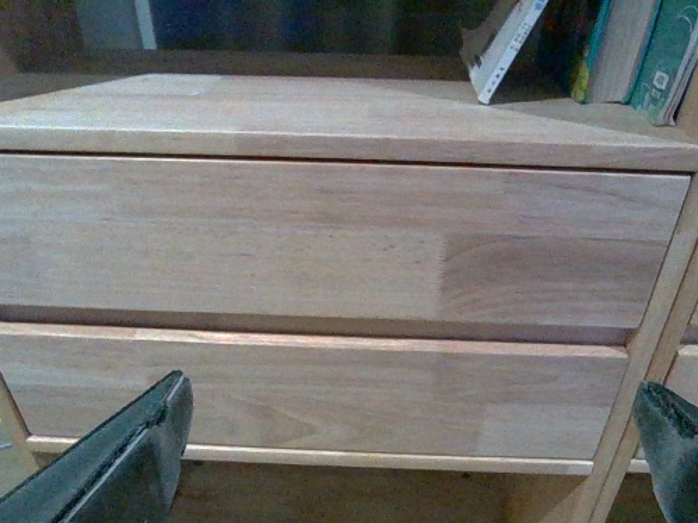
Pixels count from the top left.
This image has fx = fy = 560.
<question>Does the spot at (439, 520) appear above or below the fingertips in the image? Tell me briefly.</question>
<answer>The spot at (439, 520) appears below the fingertips in the image.</answer>
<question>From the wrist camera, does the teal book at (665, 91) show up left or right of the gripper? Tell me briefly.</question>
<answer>Right.</answer>
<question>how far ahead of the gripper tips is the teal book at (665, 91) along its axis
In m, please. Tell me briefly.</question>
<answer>0.343 metres.</answer>
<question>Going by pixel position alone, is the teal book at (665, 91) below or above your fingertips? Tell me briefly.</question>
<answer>In the picture, the teal book at (665, 91) is above the fingertips.</answer>
